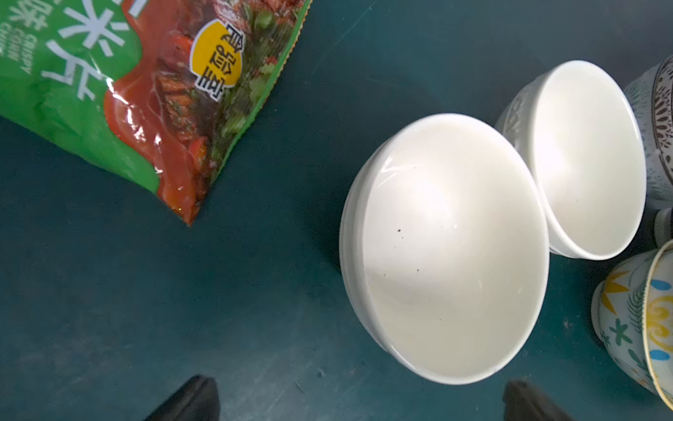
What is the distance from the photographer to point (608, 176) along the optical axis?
0.713ft

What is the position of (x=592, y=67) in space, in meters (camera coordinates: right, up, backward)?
(0.159, 0.083, -0.189)

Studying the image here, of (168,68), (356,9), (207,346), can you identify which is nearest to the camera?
(168,68)

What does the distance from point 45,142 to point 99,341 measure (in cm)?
8.1

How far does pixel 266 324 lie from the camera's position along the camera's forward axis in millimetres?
168

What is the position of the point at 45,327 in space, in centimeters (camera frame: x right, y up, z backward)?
(-11.6, -4.4, -14.0)

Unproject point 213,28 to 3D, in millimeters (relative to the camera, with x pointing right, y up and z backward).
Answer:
(-52, 73, -145)

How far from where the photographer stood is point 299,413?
17.0cm

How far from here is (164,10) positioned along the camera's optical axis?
0.14 m

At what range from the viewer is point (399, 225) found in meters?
0.19

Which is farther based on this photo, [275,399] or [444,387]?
[444,387]

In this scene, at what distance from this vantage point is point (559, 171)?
23.8 cm

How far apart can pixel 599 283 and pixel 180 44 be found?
0.33 meters

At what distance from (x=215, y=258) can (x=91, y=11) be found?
0.10 m

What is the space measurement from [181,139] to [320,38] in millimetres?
100

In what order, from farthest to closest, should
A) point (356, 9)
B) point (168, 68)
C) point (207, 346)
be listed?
point (356, 9) > point (207, 346) > point (168, 68)

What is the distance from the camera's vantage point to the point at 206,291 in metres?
0.16

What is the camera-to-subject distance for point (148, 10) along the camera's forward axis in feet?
0.44

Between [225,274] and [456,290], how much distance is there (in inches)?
4.99

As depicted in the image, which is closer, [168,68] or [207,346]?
[168,68]

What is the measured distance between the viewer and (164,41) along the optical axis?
0.444 ft

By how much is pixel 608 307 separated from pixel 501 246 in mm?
134
